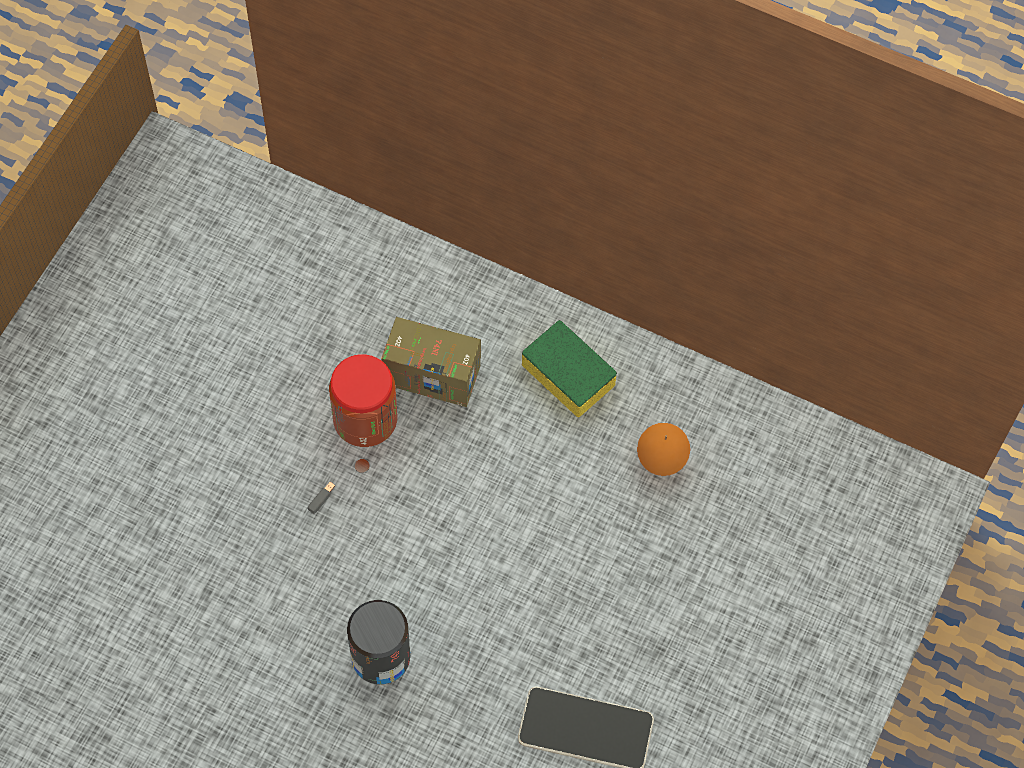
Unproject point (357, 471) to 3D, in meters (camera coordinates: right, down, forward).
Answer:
(-0.201, 0.114, 2.853)

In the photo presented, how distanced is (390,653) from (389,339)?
43.8 cm

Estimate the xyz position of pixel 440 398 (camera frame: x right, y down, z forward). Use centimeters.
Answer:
(-9.4, 1.9, 289.6)

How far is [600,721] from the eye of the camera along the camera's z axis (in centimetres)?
270.5

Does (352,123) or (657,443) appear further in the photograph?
(352,123)

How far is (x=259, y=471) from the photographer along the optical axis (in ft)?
9.36

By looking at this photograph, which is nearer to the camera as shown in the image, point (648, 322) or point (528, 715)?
point (528, 715)

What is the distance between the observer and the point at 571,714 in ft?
8.89

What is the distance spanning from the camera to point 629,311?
3563mm

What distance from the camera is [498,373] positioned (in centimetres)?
292.0

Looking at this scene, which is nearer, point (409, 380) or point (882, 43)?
point (409, 380)

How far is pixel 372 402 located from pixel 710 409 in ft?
1.50

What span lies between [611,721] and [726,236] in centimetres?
84.0

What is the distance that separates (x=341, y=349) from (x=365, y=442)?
151mm

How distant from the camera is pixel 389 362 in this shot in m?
2.84

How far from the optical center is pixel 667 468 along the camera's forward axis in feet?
9.24

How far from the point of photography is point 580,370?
288.0cm
